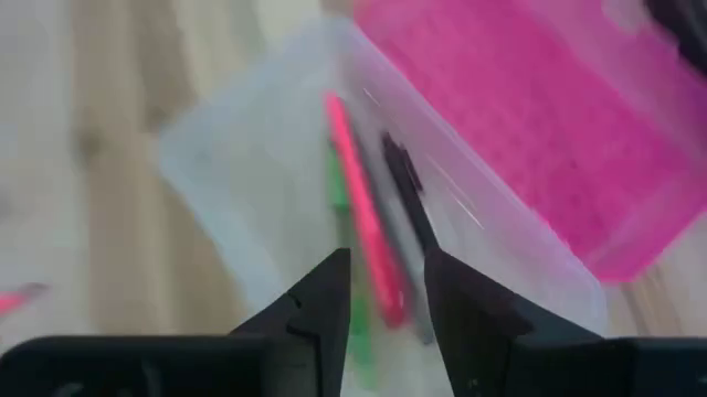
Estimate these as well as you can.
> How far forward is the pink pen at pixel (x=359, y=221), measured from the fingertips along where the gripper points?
Approx. 9.0 cm.
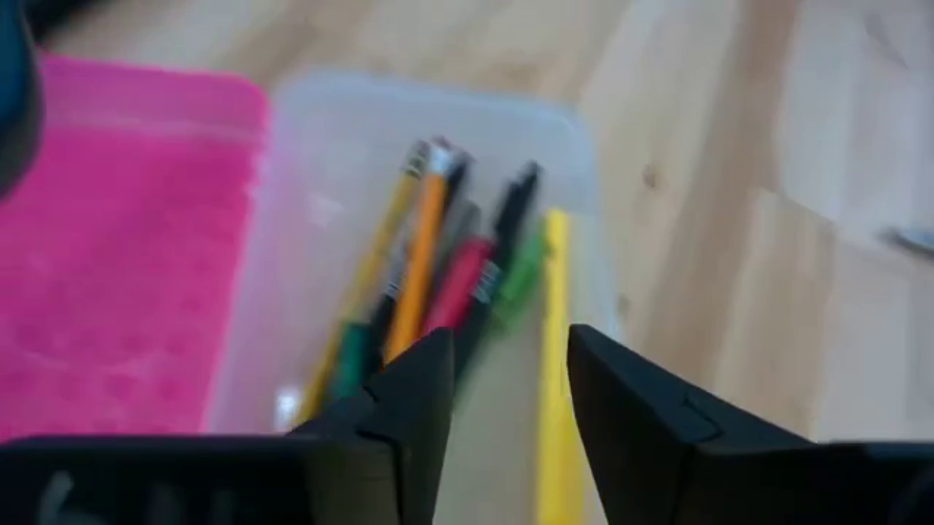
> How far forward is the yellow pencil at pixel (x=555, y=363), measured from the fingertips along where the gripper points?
Approx. 6.5 cm.
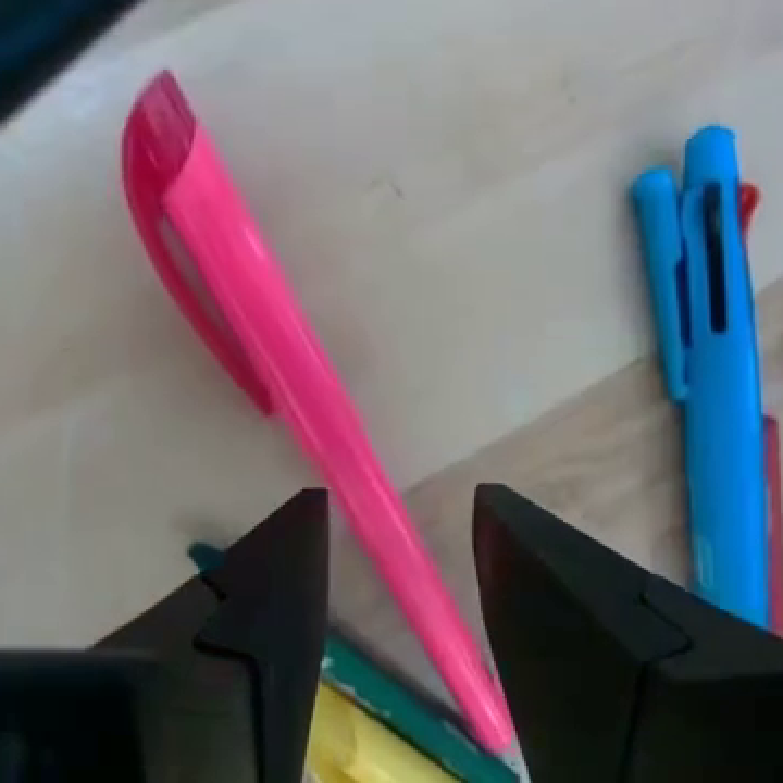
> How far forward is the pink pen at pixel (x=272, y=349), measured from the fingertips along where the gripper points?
Approx. 1.3 cm.
